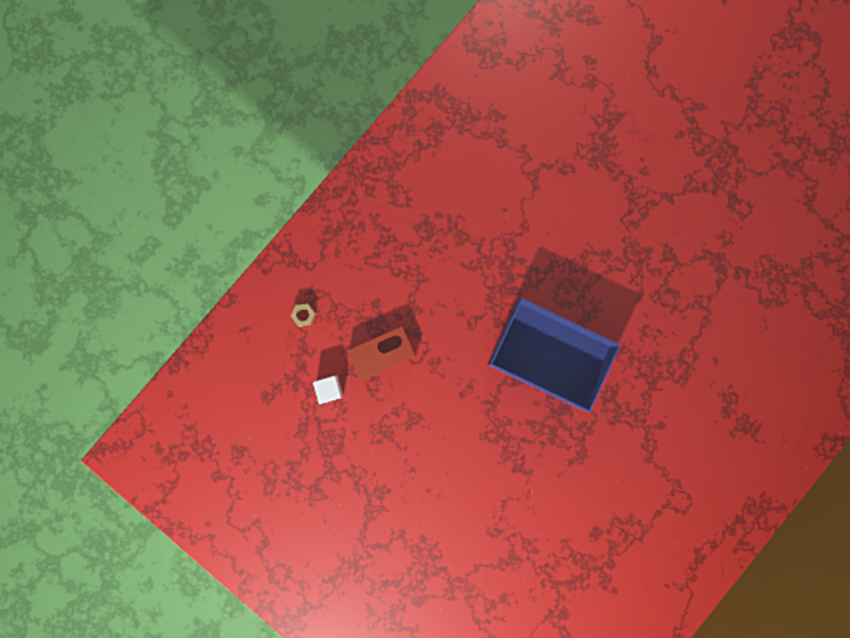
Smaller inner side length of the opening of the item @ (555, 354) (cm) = 8.5
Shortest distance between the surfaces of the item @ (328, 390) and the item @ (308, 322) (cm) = 7.0
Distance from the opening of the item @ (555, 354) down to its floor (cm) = 4.0
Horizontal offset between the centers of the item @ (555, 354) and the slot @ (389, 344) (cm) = 20.1
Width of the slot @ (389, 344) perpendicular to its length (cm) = 1.7
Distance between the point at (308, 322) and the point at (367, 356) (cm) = 8.5
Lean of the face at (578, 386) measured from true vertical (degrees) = 90
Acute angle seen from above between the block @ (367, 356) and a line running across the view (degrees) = 24
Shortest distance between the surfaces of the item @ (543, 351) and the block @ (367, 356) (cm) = 9.0
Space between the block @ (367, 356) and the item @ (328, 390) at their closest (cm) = 2.5
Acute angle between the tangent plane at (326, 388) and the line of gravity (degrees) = 90
